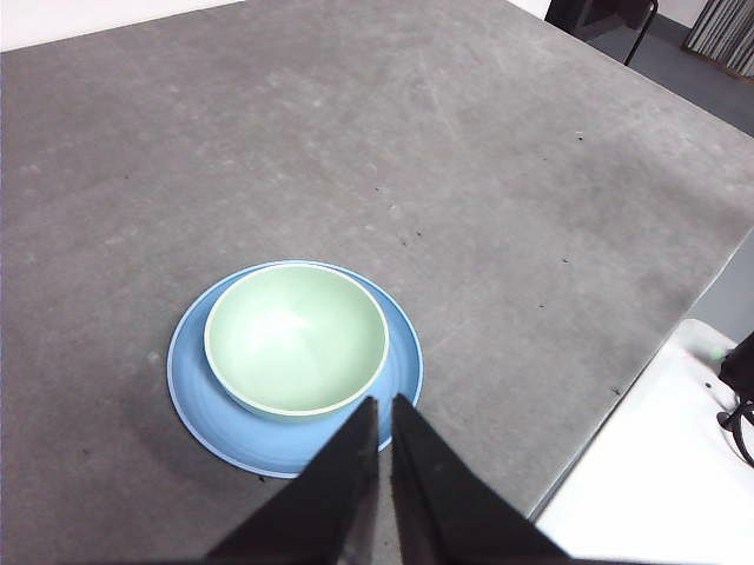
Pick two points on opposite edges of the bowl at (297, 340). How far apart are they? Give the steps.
Real size ≈ 14.1 cm
Opposite edges: (204, 340), (388, 340)
Size in the image = 388 − 204 = 184 px
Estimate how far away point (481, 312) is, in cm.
52.2
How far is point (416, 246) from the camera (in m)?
0.56
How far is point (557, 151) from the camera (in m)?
0.74
